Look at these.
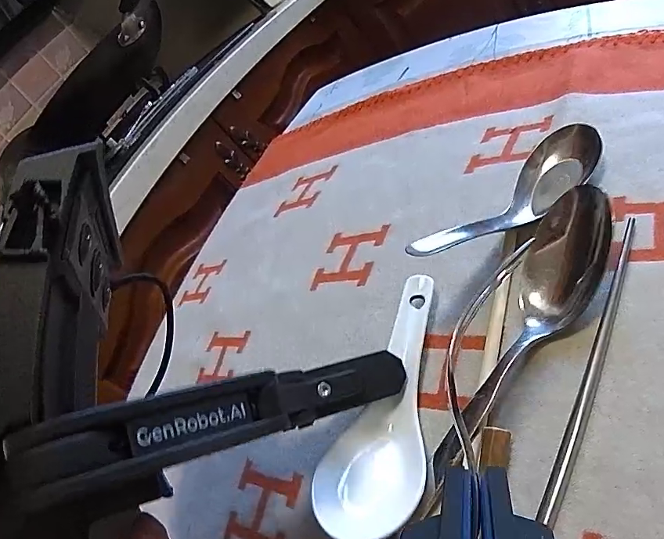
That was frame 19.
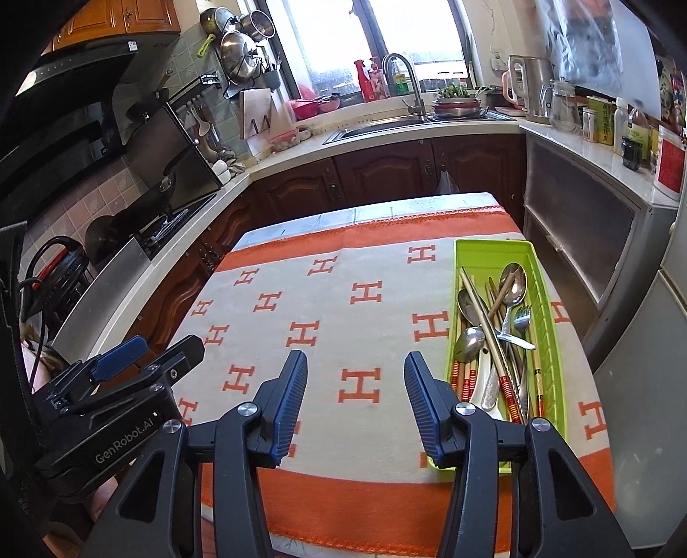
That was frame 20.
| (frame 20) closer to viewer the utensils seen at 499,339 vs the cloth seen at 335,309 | the utensils |
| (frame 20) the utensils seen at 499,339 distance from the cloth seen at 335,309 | 0.227 m |
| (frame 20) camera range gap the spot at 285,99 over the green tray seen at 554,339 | 0.955 m |
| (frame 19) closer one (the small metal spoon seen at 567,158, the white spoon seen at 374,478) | the white spoon |
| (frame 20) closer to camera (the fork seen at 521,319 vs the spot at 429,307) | the fork seen at 521,319 |
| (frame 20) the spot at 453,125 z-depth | 0.755 m |
